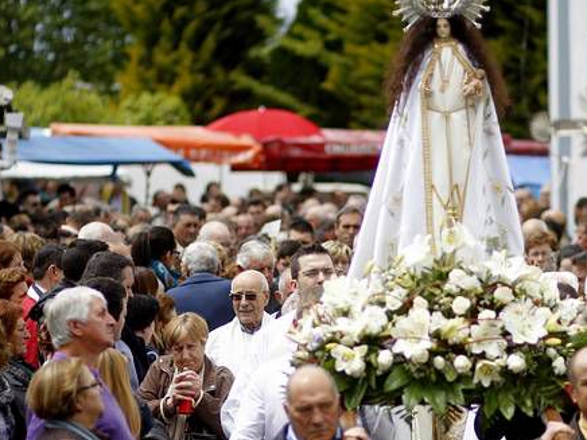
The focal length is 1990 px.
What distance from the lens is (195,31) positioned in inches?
2349

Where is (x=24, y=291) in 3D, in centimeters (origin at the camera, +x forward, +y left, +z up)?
(1050, 141, -37)

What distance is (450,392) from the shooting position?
8098 millimetres

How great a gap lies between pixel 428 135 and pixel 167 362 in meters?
2.31

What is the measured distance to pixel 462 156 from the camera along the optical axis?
455 inches

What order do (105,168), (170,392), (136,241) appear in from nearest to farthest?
(170,392) → (136,241) → (105,168)

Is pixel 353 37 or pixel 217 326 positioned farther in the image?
pixel 353 37

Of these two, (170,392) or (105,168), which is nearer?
(170,392)

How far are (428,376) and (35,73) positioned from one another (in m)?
53.0

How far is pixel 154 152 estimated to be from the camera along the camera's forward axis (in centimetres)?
2802

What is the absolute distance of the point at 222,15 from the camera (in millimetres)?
60126

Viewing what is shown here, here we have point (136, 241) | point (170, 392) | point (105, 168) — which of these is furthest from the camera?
point (105, 168)

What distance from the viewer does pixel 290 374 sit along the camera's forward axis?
26.4 feet

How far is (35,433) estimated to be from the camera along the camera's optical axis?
768 centimetres

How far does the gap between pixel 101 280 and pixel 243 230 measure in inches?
404

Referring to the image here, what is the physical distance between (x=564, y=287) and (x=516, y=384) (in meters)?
2.35

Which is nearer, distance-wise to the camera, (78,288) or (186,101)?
(78,288)

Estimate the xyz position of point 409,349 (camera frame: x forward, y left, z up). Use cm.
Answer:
(805, -47, -52)

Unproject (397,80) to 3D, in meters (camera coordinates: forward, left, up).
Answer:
(11.71, -0.61, 0.82)

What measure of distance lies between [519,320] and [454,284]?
32 centimetres

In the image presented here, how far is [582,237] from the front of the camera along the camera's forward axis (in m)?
16.5

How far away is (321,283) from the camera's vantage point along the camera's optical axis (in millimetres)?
10115

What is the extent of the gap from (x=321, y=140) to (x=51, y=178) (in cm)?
610
